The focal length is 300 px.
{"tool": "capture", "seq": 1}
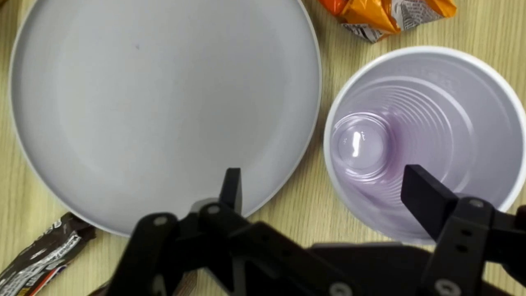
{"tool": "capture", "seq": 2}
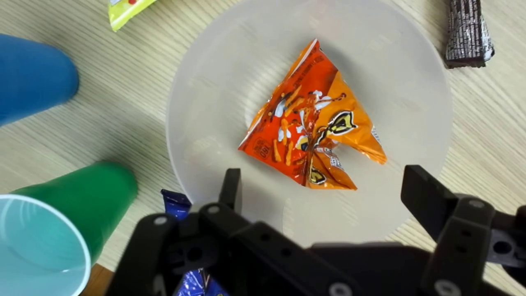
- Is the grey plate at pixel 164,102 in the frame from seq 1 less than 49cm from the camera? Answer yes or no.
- Yes
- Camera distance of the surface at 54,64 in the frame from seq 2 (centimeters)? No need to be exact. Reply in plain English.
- The depth is 26cm.
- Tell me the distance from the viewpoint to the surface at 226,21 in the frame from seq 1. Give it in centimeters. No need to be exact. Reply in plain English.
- About 26cm.
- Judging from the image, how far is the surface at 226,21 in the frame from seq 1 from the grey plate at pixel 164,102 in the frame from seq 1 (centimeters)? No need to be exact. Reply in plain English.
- It's about 9cm.
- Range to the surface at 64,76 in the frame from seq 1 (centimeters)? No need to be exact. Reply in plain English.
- It's 27cm away.
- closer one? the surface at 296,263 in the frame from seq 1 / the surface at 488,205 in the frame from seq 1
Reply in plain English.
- Looks like the surface at 296,263 in the frame from seq 1.
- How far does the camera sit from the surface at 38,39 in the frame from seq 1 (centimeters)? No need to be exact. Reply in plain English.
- That's 26cm.
